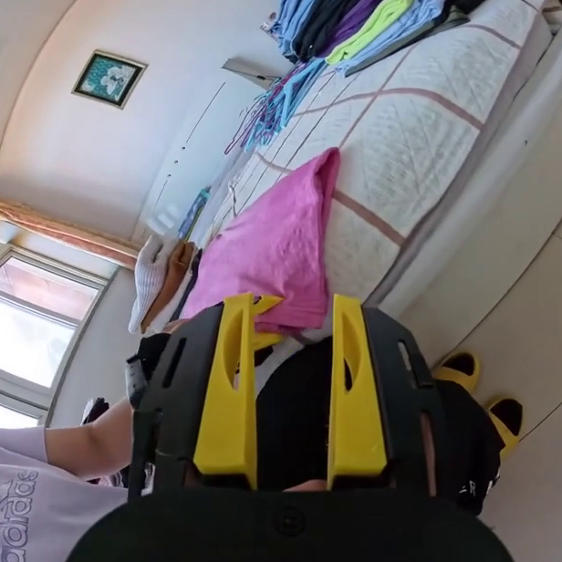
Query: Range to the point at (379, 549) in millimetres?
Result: 29 millimeters.
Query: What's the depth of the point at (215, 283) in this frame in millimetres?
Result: About 528 millimeters.
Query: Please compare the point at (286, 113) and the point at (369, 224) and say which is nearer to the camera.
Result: The closer one is the point at (369, 224).
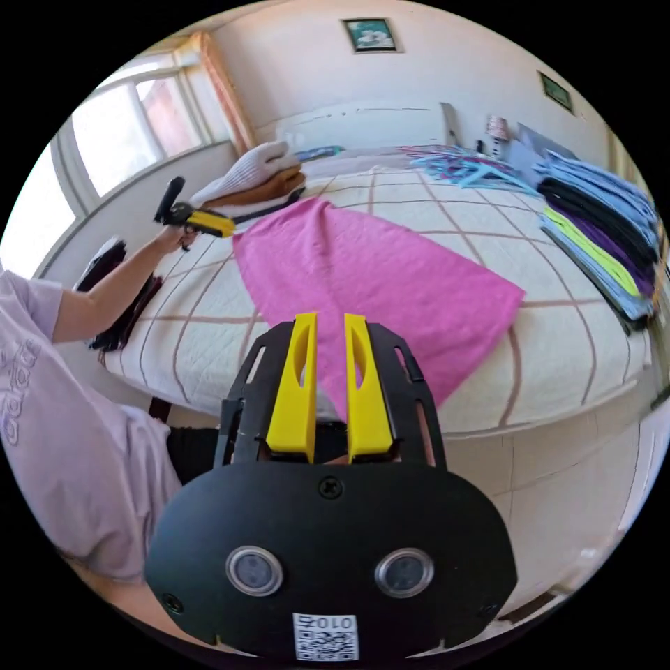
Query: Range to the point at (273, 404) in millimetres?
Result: 71 millimeters.
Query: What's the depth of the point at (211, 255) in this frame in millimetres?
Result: About 485 millimeters.
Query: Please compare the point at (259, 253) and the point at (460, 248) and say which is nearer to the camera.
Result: The closer one is the point at (460, 248).
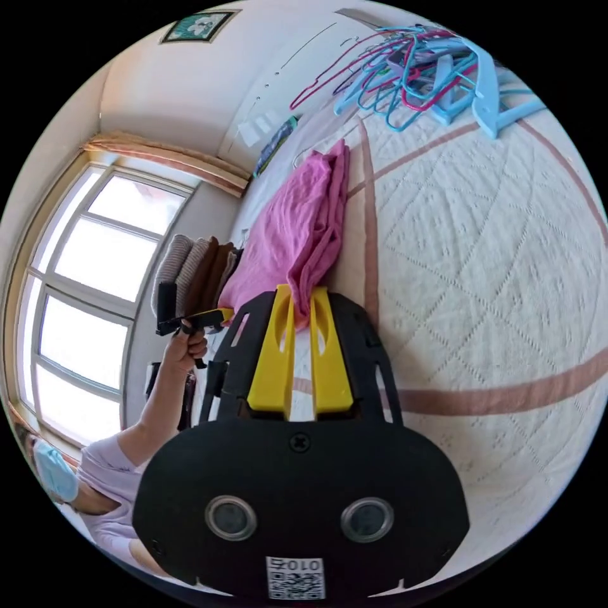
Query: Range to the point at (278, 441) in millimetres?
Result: 45 millimeters.
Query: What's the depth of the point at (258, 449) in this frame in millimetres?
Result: About 42 millimeters.
